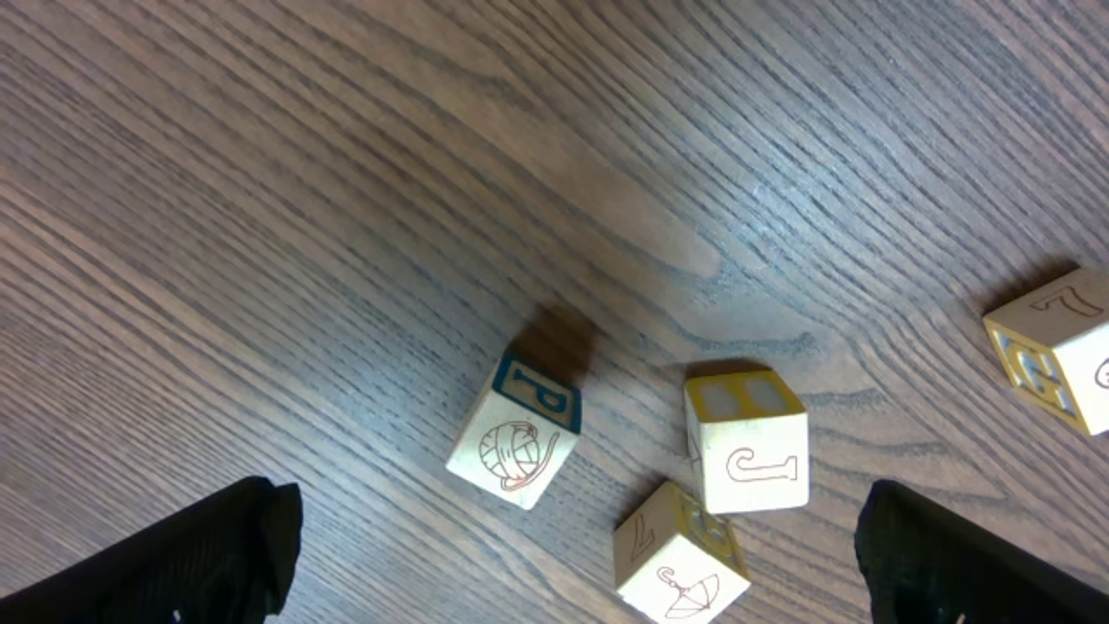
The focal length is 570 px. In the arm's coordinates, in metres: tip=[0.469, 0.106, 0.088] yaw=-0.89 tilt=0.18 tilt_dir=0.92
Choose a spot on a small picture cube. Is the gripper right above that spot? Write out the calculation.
Small picture cube: at (517, 439)
Where the gripper would land: (566, 337)
Offset right in the image ≈ -0.012 m
Offset up in the image ≈ -0.021 m
Image right, in the arm's axes = (cos(yaw), sin(yaw)) = (cos(-0.89), sin(-0.89)) = (0.629, -0.777)
Image up, in the arm's axes = (-sin(yaw), cos(yaw)) = (0.777, 0.629)
Move = offset right · image right + offset up · image up = -0.012 · (0.629, -0.777) + (-0.021) · (0.777, 0.629) = (-0.024, -0.004) m
New position = tip + move = (0.469, 0.106) + (-0.024, -0.004) = (0.445, 0.102) m
Length of the move = √((-0.024)² + (-0.004)²) = 0.024 m
Lined up (within 0.02 m)? 0.024 ≥ 0.02, so no
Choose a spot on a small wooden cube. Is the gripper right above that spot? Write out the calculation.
Small wooden cube: at (745, 409)
Where the gripper would land: (566, 337)
Offset right in the image ≈ 0.052 m
Offset up in the image ≈ -0.012 m
Image right, in the arm's axes = (cos(yaw), sin(yaw)) = (cos(-0.89), sin(-0.89)) = (0.629, -0.777)
Image up, in the arm's axes = (-sin(yaw), cos(yaw)) = (0.777, 0.629)
Move = offset right · image right + offset up · image up = 0.052 · (0.629, -0.777) + (-0.012) · (0.777, 0.629) = (0.023, -0.048) m
New position = tip + move = (0.469, 0.106) + (0.023, -0.048) = (0.492, 0.058) m
Length of the move = √(0.023² + (-0.048)²) = 0.053 m
Lined up (within 0.02 m)? 0.053 ≥ 0.02, so no
